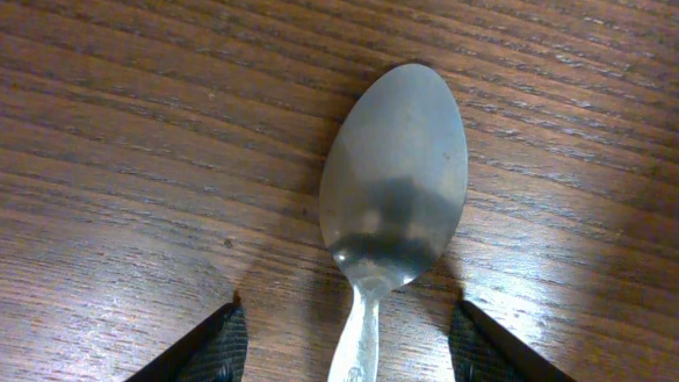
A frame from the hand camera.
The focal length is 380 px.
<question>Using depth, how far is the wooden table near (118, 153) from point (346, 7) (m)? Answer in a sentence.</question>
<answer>I'd say 0.059 meters.</answer>
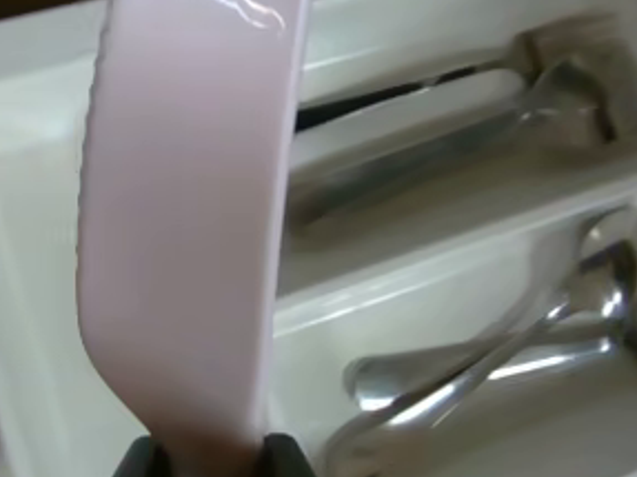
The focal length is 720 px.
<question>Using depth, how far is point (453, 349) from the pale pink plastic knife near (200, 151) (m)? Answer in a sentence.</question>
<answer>I'd say 0.259 meters.</answer>
